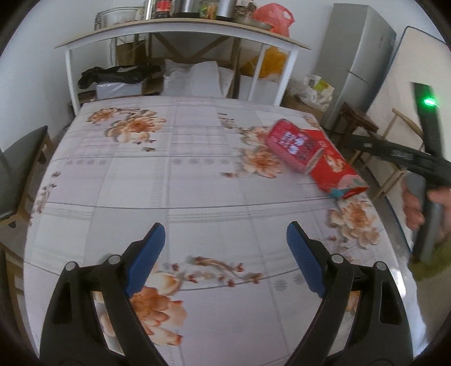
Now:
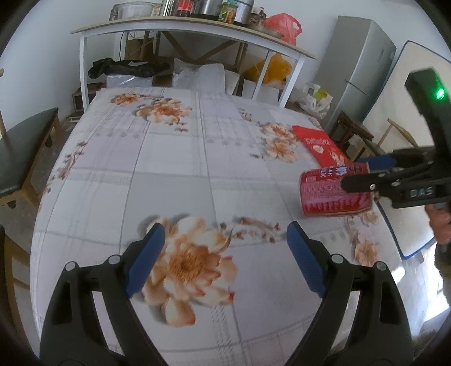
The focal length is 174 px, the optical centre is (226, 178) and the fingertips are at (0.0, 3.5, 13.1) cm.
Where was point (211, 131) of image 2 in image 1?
[181, 148]
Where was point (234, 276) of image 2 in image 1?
[183, 321]
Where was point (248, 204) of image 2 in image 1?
[208, 240]
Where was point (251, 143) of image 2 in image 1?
[226, 157]
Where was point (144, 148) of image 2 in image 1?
[108, 176]
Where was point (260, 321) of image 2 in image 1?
[209, 364]
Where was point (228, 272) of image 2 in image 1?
[177, 315]
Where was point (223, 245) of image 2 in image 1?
[173, 289]
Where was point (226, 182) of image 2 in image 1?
[187, 212]
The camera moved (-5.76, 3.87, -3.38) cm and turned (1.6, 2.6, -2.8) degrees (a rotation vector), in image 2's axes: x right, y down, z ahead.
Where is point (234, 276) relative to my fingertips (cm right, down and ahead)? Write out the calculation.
Same point in image 1: (183, 321)
Lens distortion: too large to triangulate
Depth ≈ 14.1 cm
Right of the camera ≈ 0.7 cm
Down from the camera ≈ 9.0 cm
From the fingertips = (right, down, depth) - fingertips = (0.7, 9.0, 14.1) - (0.0, 3.5, 13.1) = (0.7, 5.5, 1.0) cm
Between the fingers? no
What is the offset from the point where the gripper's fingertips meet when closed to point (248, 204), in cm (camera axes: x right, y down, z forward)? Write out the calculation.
Same point in image 1: (208, 240)
Lens distortion: small
Without the rotation = (208, 240) rotated by (-1.6, -2.6, 2.8) degrees = (197, 245)
Shift in x = 197 - 248 = -51 px
Pixels from centre = 197 - 226 = -29 px
Depth = (focal length × move right - pixels from centre × move ahead) / shift = (174 × (-5.76) - (-29) × (-3.38)) / (-51) = (-1002.24 - 98.02) / (-51) = -1100.26 / (-51) = 21.6 cm
Right of the camera = (x - centre x) × depth / focal length = (248 - 226) × 21.6 / 174 = 2.7 cm
Down from the camera = (y - centre y) × depth / focal length = (204 - 178) × 21.6 / 174 = 3.2 cm
From the fingertips = (right, down, depth) - fingertips = (2.7, 3.2, 21.6) - (0.0, 3.5, 13.1) = (2.7, -0.3, 8.5) cm
Between the fingers? no
